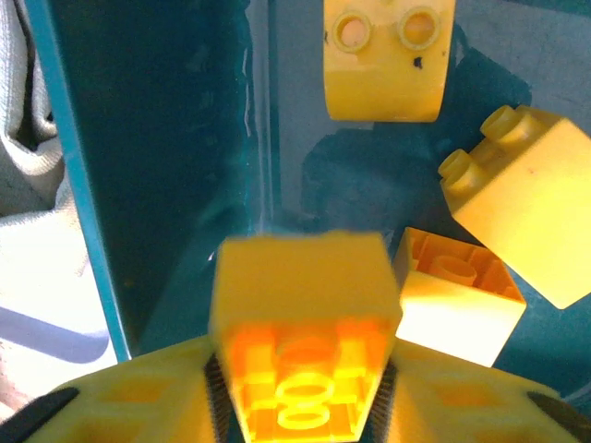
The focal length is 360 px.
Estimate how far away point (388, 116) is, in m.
0.101
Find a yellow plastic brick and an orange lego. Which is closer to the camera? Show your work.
Yellow plastic brick: at (518, 191), depth ≈ 8.2 cm
Orange lego: at (307, 313), depth ≈ 6.2 cm
Comparison: 6.2 < 8.2
Closer: orange lego
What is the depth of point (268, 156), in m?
0.130
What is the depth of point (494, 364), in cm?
13.7
